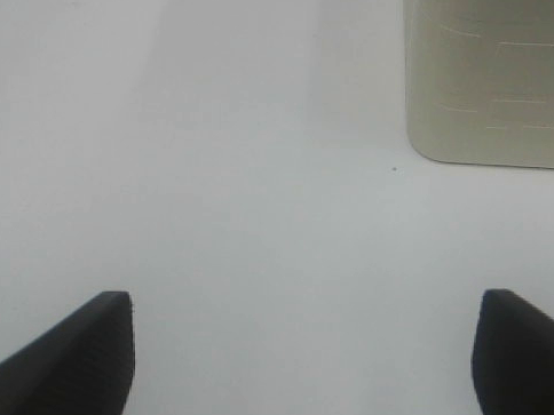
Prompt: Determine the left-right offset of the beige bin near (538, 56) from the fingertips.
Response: Looks like 15.2cm to the right.

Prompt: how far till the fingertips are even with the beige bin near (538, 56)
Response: Roughly 26.1cm.

